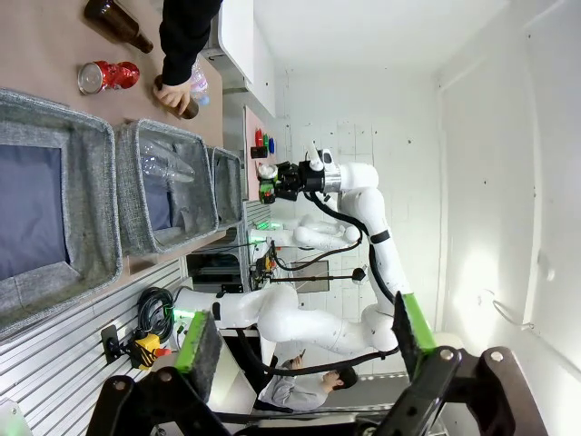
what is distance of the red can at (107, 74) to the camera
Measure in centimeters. 41.3 cm
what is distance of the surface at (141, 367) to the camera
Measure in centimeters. 73.7 cm
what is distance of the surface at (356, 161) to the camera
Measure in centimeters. 319.1 cm
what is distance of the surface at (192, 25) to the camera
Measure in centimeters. 47.4 cm
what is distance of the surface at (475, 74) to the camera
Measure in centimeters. 228.9 cm
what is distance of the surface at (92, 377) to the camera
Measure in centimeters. 56.4 cm
